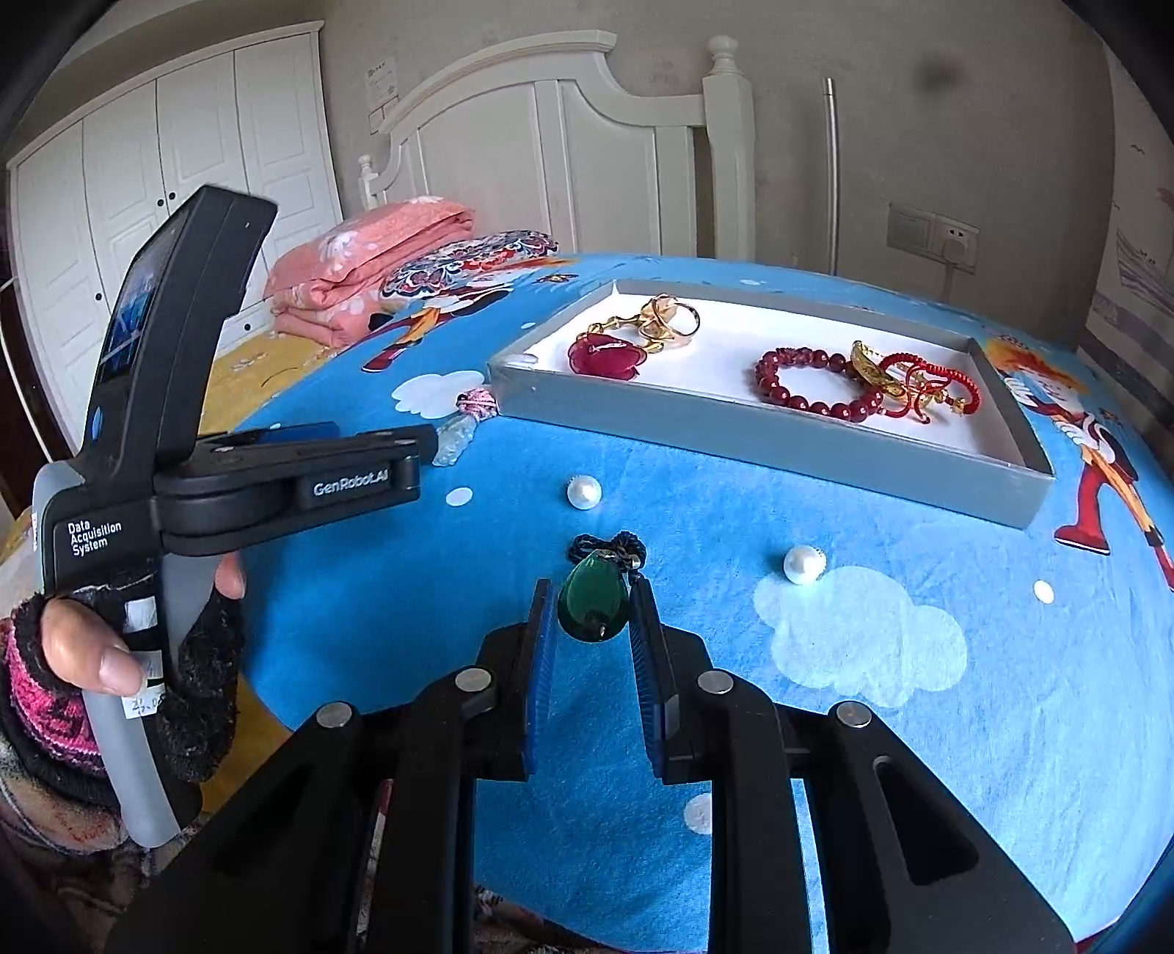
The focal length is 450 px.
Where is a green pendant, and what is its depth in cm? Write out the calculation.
Location: (593, 597)
Edges: (593, 552), (593, 641)
Span in the image = 641 - 552 = 89 px
Actual span ≈ 2.5 cm
Depth = focal length × actual span / span in the image = 450 × 2.5 / 89 = 12.6 cm
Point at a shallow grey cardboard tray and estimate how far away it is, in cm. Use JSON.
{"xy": [870, 448], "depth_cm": 15.8}
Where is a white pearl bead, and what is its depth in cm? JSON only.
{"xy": [585, 492], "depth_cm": 17.9}
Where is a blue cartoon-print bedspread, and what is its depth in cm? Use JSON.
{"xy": [340, 617], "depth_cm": 15.1}
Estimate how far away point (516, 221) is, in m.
1.050
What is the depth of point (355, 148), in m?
1.355
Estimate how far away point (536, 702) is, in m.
0.077
